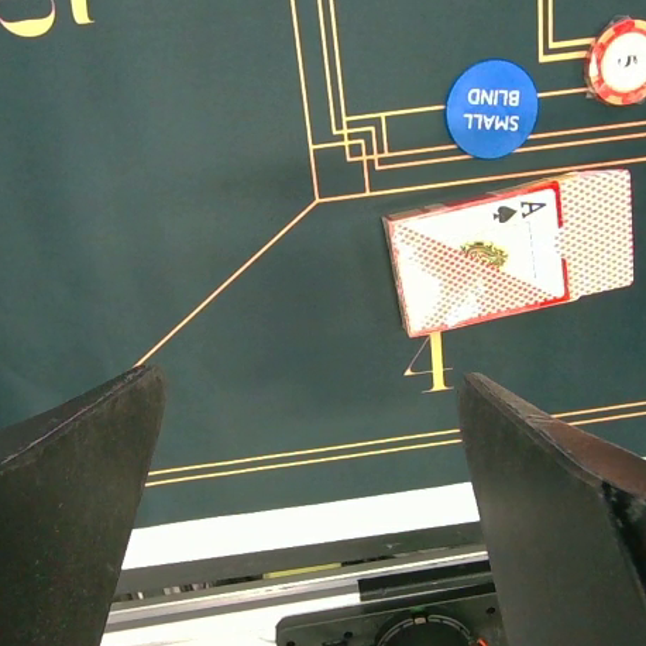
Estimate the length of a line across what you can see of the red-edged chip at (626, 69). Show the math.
Physical size ≈ 4.1 cm
Edge pixels: (626, 19), (626, 105)
Size in pixels = 105 - 19 = 86 px
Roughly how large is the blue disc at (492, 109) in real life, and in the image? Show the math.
Physical size ≈ 4.9 cm
Edge pixels: (492, 59), (492, 158)
Size in pixels = 158 - 59 = 99 px
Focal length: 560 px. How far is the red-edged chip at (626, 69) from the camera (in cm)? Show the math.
Depth = focal length · physical size / size in pixels = 560 · 4.1 / 86 = 26.7 cm
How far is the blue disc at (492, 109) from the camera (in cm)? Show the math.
Depth = focal length · physical size / size in pixels = 560 · 4.9 / 99 = 27.7 cm
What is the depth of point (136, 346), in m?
0.32
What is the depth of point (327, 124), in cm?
28.7
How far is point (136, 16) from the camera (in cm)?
26.6
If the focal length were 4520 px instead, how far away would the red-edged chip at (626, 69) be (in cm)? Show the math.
Depth = focal length · physical size / size in pixels = 4520 · 4.1 / 86 = 215.5 cm
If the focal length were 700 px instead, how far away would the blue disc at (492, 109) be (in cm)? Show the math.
Depth = focal length · physical size / size in pixels = 700 · 4.9 / 99 = 34.6 cm
